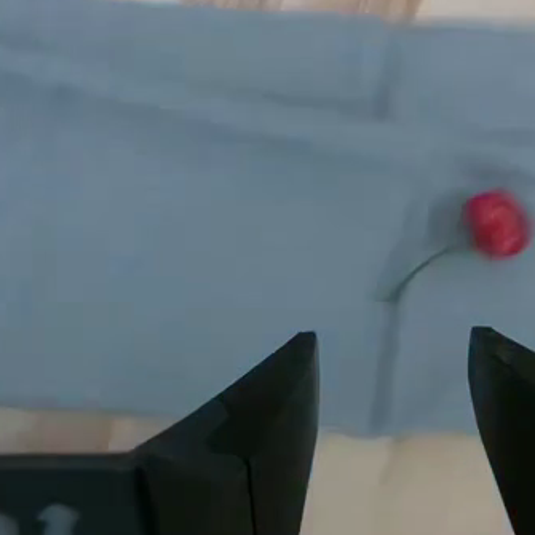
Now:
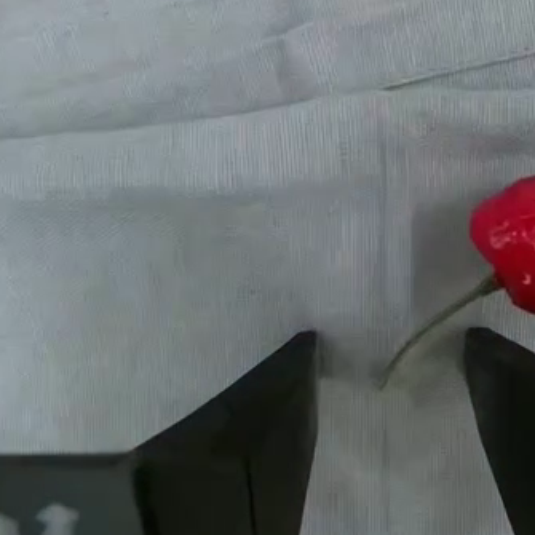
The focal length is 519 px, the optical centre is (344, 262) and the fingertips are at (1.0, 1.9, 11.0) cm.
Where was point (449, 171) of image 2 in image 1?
[456, 181]
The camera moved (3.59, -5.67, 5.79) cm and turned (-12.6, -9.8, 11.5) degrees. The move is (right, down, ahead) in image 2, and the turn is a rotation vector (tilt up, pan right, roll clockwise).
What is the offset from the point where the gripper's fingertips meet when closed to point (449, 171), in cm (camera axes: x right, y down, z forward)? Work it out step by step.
Match in image 1: (456, 181)
Lens distortion: small
Without the rotation = (456, 181) rotated by (12.6, 9.8, -11.5) degrees = (531, 17)
Disparity in y = 17 − 171 = -154 px
Pixels from centre = 17 − 262 = -245 px
Depth = (focal length × move down − pixels from centre × move ahead) / disparity = (519 × (-5.67) − (-245) × 5.79) / (-154) = (-2942.73 − (-1418.55)) / (-154) = -1524.18 / (-154) = 9.9 cm
Right of the camera = (x − centre x) × depth / focal length = (449 − 344) × 9.9 / 519 = 2.0 cm
Down from the camera = (y − centre y) × depth / focal length = (171 − 262) × 9.9 / 519 = -1.7 cm
From the fingertips = (right, down, depth) − fingertips = (2.0, -1.7, 9.9) − (1.0, 1.9, 11.0) = (1.0, -3.6, -1.1) cm
If I closed now, would that point be between the fingertips? no
